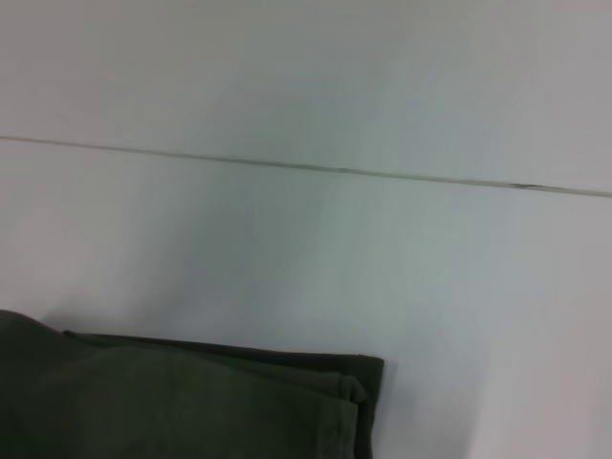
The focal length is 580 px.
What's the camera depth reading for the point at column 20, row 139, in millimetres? 513 mm.
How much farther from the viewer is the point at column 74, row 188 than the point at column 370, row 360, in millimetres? 145 mm.
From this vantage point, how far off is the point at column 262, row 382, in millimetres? 315 mm.
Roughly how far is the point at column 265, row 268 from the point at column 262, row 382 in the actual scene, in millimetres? 76 mm.
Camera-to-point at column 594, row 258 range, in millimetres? 312 mm.
